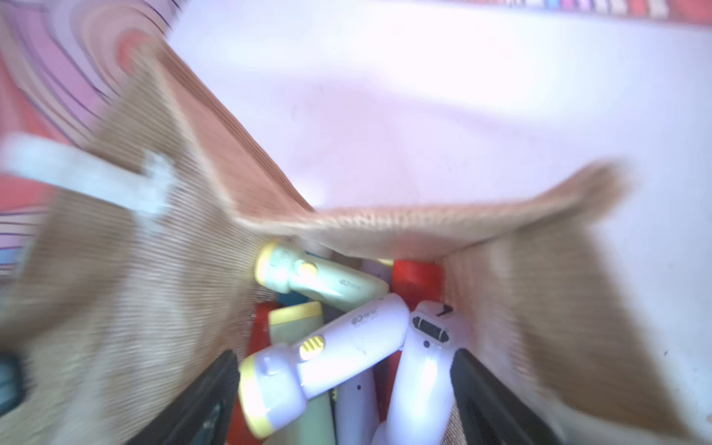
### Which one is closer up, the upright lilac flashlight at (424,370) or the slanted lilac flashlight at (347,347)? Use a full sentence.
Between the upright lilac flashlight at (424,370) and the slanted lilac flashlight at (347,347), the one that comes first in depth is the upright lilac flashlight.

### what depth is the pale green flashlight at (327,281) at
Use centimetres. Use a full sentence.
The depth of the pale green flashlight at (327,281) is 21.9 centimetres.

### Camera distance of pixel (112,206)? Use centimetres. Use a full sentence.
Pixel (112,206) appears at a camera distance of 12.2 centimetres.

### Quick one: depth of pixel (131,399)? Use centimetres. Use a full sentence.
Relative to the camera, pixel (131,399) sits at a depth of 13.8 centimetres.

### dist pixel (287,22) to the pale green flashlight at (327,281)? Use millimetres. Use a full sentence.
Measured in 3D, the distance from pixel (287,22) to the pale green flashlight at (327,281) is 423 millimetres.

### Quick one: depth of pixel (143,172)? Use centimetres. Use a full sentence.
Pixel (143,172) appears at a camera distance of 12.4 centimetres.

